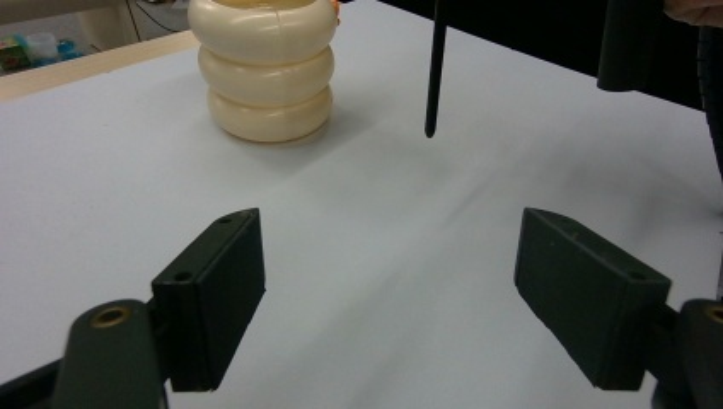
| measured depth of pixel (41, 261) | 20 centimeters |
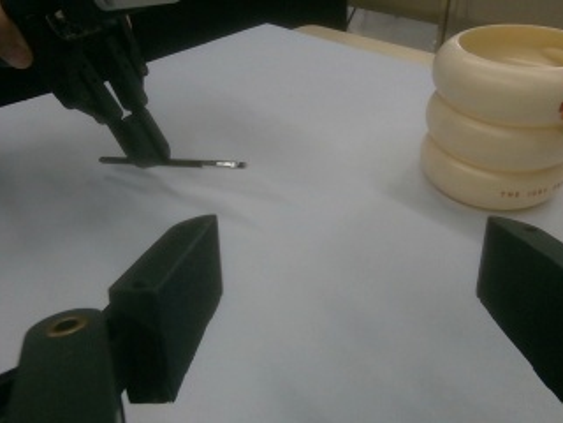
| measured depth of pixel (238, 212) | 29 centimeters |
